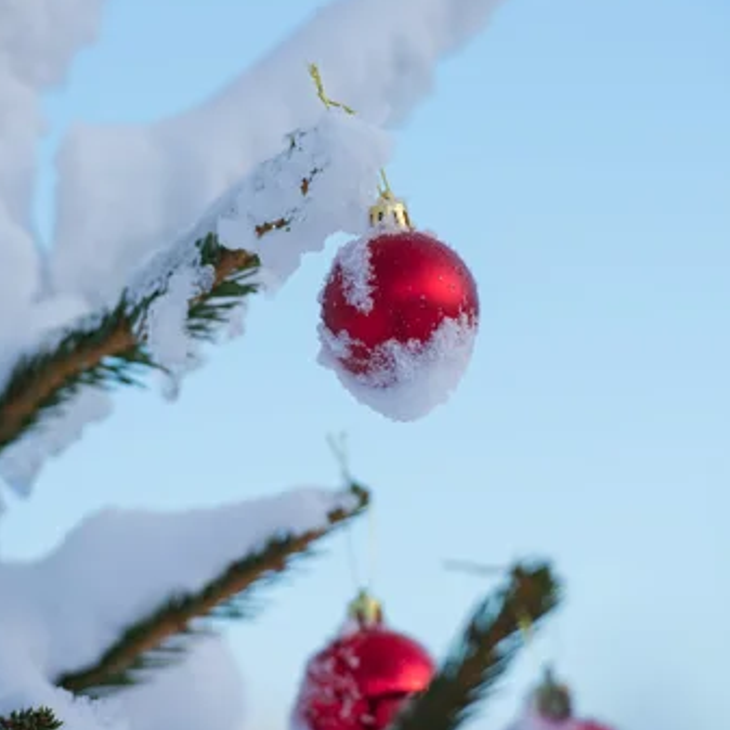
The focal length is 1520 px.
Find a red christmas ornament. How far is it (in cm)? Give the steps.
Location: (399, 315)
Edge pixels: (386, 191), (403, 419)
Size in pixels = √((403 − 386)² + (419 − 191)²) = 229 px
True size ≈ 7.2 cm
Distance from the camera = focal length × true size ÷ size in pixels = 1520 × 7.2 ÷ 229 = 47.8 cm
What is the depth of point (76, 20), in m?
0.775
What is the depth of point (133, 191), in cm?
72.1
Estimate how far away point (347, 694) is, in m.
0.618
